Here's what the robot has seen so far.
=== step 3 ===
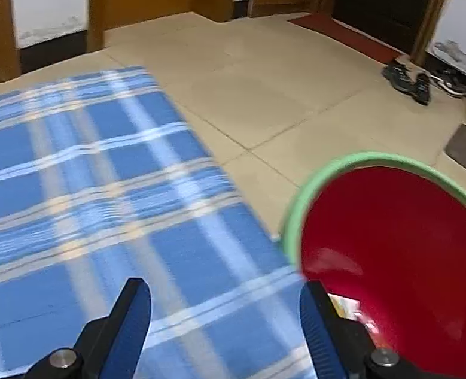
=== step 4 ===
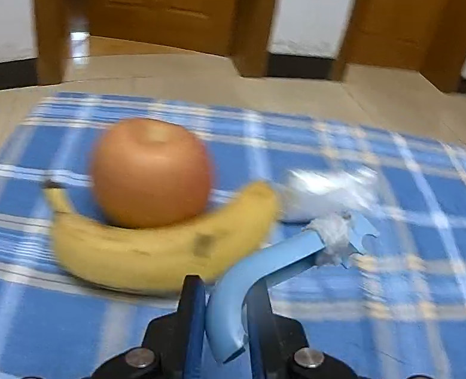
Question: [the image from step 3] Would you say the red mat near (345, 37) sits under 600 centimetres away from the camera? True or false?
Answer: true

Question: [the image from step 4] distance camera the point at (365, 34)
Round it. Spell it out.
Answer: one hundred eighty-two centimetres

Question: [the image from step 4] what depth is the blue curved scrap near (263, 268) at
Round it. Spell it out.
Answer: twelve centimetres

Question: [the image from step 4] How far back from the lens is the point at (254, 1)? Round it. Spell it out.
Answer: one hundred thirty-nine centimetres

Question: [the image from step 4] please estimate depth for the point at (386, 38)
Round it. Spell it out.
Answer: one hundred eighty-eight centimetres

